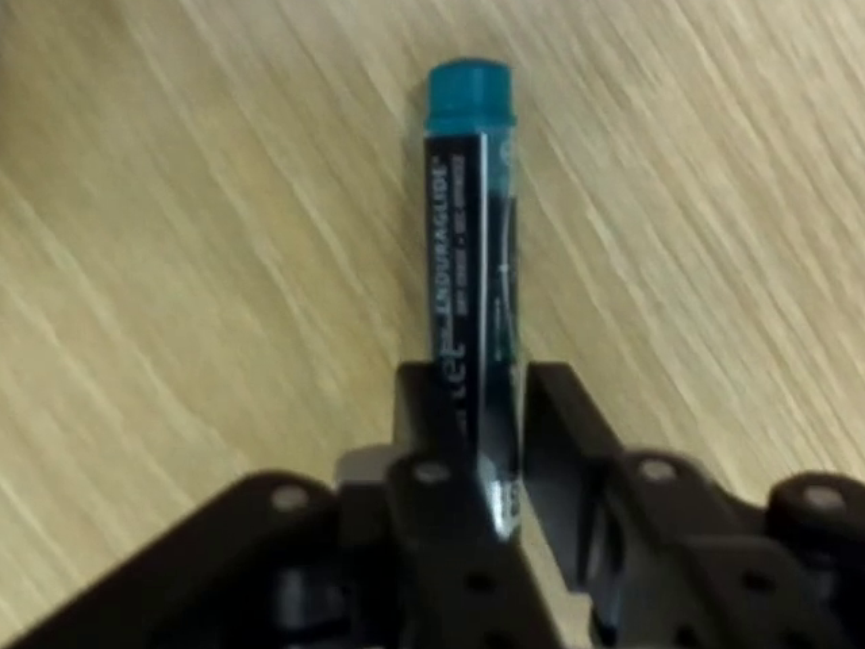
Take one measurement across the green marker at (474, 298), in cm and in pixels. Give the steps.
Real span: about 1.5 cm
Endpoints: (429, 300), (516, 298)
Span in the image = sqrt((516 - 429)^2 + (300 - 298)^2) = 87 px
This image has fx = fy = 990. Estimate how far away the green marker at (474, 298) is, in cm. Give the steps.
Distance = focal length * real span / span in the image = 990 * 1.5 / 87 = 17.1 cm
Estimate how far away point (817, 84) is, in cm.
17.5
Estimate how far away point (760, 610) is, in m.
0.093
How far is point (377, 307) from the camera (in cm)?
18.8
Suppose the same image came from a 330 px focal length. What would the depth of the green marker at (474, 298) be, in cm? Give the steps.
Distance = focal length * real span / span in the image = 330 * 1.5 / 87 = 5.7 cm
